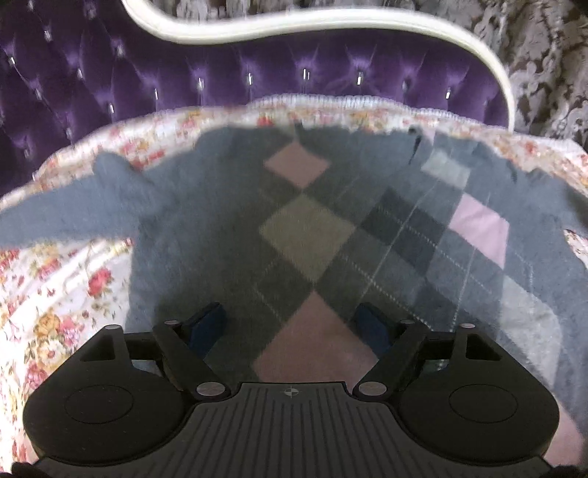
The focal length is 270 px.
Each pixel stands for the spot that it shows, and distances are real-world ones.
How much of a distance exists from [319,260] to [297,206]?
0.181 feet

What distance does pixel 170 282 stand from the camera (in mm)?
156

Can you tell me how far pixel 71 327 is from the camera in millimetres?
138

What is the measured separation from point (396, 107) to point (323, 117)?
0.484ft

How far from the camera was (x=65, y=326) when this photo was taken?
13.7cm

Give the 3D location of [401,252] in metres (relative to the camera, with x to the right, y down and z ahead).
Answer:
(0.074, 0.005, 0.172)

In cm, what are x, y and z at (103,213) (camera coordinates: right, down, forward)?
(-17.4, -2.9, 20.8)

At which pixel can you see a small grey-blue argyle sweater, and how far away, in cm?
(294, 228), 18.9 cm

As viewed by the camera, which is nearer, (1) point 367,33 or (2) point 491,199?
(2) point 491,199

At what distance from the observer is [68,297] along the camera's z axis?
15.2 cm

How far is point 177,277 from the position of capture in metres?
0.159

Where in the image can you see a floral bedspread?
[55,302]

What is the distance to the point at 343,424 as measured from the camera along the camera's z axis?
4.9cm

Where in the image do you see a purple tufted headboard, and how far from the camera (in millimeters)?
(221, 74), 400 millimeters

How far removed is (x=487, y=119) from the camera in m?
0.412

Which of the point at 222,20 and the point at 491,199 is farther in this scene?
the point at 222,20

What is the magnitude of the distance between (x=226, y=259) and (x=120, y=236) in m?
0.102

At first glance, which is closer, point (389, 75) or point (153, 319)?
point (153, 319)

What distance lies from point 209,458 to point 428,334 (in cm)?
8.3

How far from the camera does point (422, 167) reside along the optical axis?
0.815 feet
